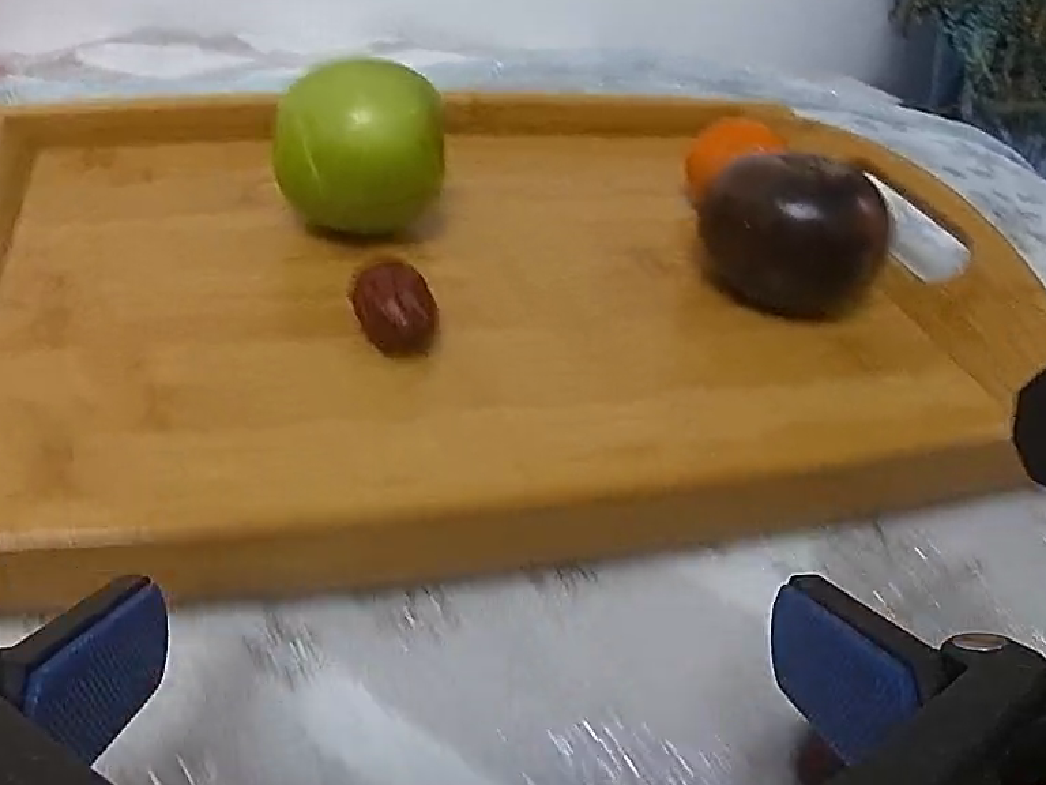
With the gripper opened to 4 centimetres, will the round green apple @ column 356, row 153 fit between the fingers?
no

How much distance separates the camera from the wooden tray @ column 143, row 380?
approximately 26.3 centimetres

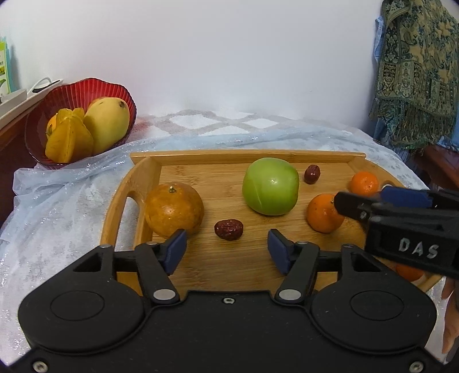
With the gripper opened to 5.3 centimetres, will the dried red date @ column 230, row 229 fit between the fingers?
yes

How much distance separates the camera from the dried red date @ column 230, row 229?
approximately 18.9 centimetres

